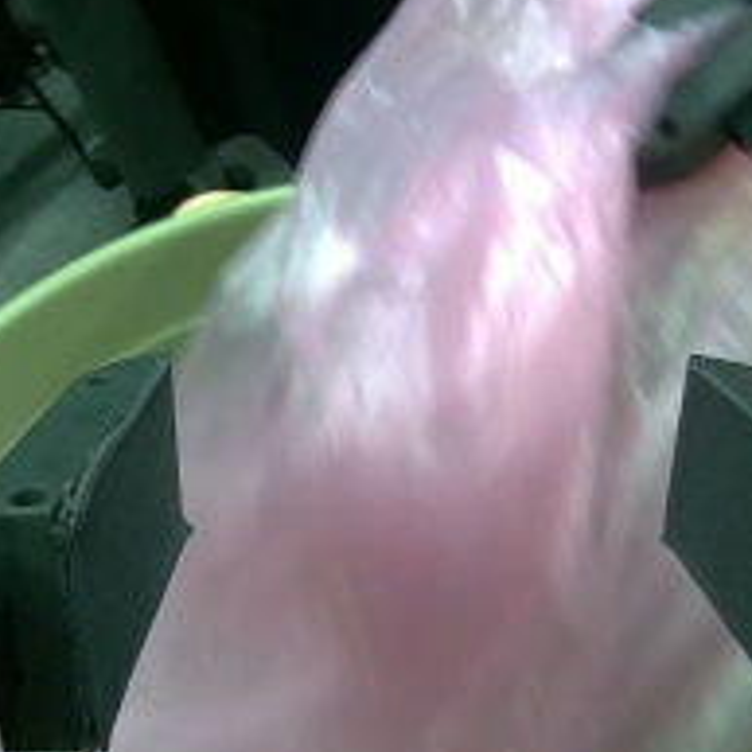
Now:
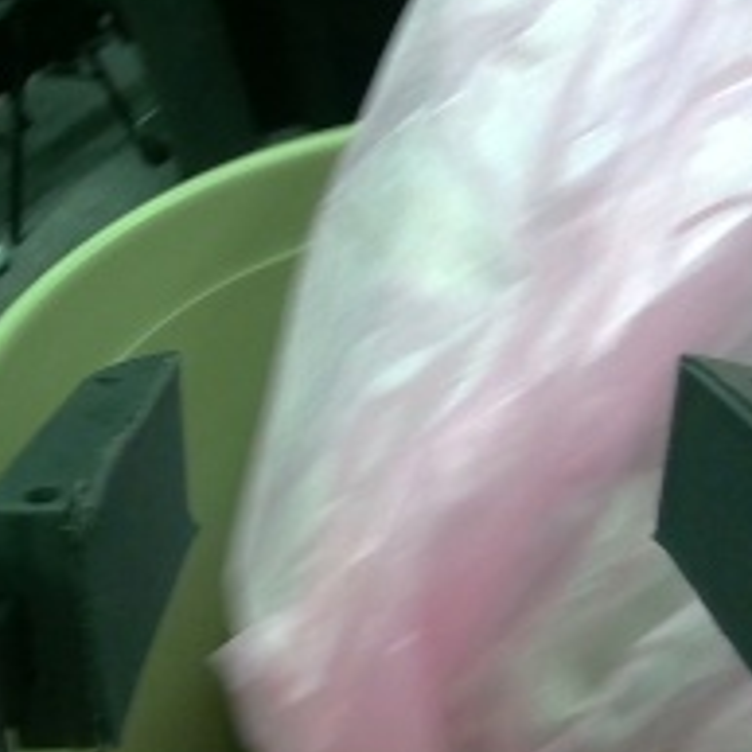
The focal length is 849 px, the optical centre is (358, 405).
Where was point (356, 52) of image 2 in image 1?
[292, 56]
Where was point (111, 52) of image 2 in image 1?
[50, 80]
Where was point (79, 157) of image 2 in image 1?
[34, 189]
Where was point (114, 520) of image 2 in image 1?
on the gripper
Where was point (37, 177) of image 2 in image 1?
out of view
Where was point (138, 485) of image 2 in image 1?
on the gripper
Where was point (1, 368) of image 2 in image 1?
out of view
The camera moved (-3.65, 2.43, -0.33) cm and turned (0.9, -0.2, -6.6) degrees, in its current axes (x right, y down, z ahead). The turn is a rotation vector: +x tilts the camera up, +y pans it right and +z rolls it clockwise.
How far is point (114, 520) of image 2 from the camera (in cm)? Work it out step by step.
Match in image 1: it moves with the camera, so can't triangulate
Estimated depth ≈ 8.0 cm
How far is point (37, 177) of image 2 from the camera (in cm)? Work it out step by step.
Match in image 1: out of view, so can't triangulate
Estimated depth ≈ 203.8 cm
